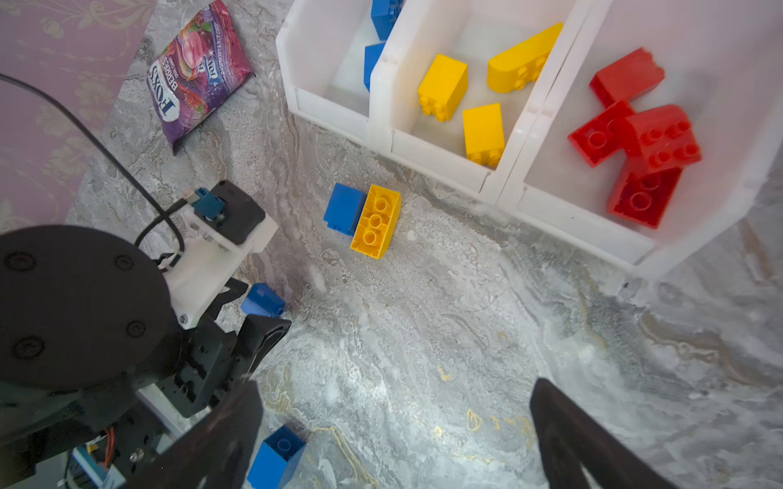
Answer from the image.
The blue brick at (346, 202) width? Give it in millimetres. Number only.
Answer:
35
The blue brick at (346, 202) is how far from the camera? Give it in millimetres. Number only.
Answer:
272
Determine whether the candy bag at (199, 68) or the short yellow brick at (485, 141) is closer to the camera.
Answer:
short yellow brick
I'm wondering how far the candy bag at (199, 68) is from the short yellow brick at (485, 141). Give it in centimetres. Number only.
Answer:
37
